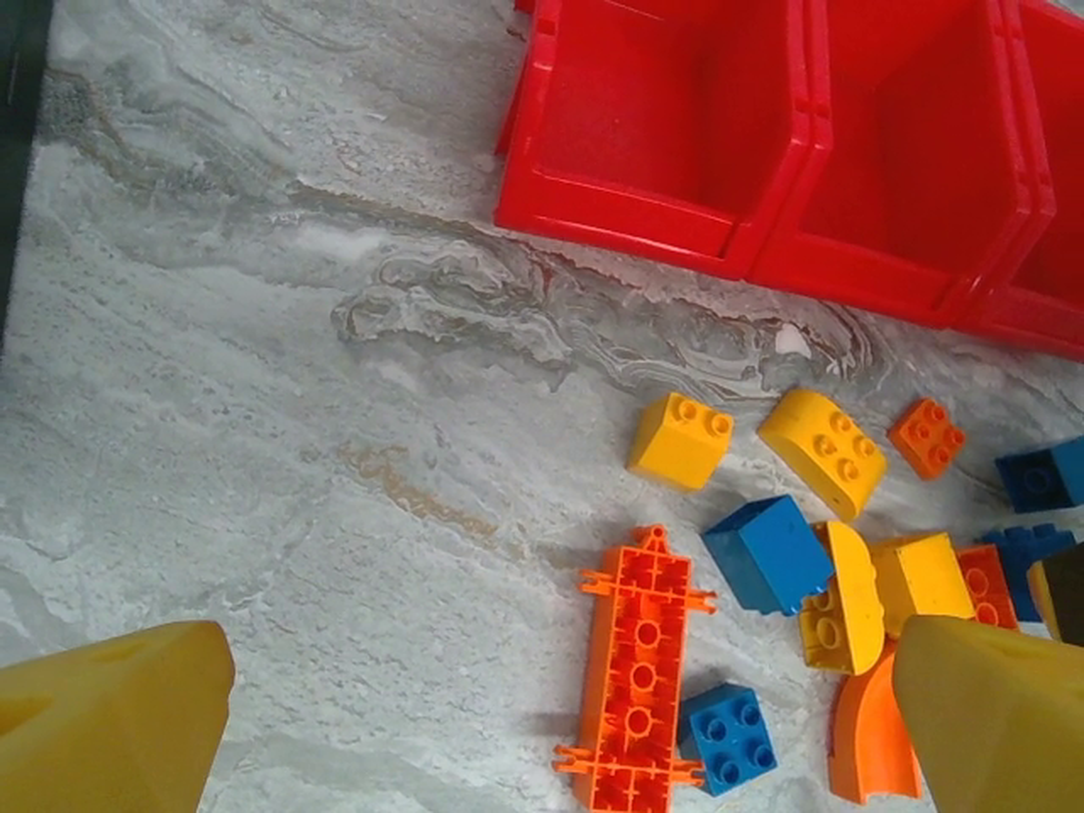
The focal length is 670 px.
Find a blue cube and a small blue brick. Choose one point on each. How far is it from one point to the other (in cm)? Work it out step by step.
Blue cube: at (1044, 481), depth ≈ 34.7 cm
Small blue brick: at (769, 554), depth ≈ 27.4 cm
Offset in the image plane ≈ 17.2 cm
Depth offset = 34.7 - 27.4 = 7.3 cm
Distance = √(offset in the image plane² + depth offset²) = √(17.2² + 7.3²) = 18.7 cm
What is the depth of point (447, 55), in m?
0.328
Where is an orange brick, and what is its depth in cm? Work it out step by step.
Pixel: (923, 436)
Edge pixels: (904, 414), (951, 461)
Apparent size = √((951 - 904)² + (461 - 414)²) = 66 px
Physical size ≈ 3.4 cm
Depth = focal length · physical size / apparent size = 670 · 3.4 / 66 = 34.5 cm
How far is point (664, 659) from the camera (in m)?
0.266
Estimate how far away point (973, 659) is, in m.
0.076
